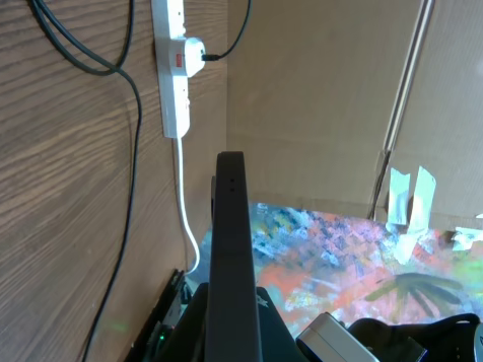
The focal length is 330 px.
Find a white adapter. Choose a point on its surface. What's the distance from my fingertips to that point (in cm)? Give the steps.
Where the fingertips would meet: pixel (234, 299), depth ~ 9.5 cm
White adapter: pixel (179, 50), depth ~ 44.2 cm
Forward = object depth - fingertip depth = 44.2 - 9.5 = 34.7 cm
Right of the fingertips ~ -7.8 cm
Down from the fingertips ~ -21.2 cm
Total distance = sqrt(forward**2 + right**2 + down**2) = sqrt(34.7**2 + (-7.8)**2 + (-21.2)**2) = 41.4 cm
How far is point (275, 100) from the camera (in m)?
0.86
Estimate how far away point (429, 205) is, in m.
0.88
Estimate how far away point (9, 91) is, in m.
0.25
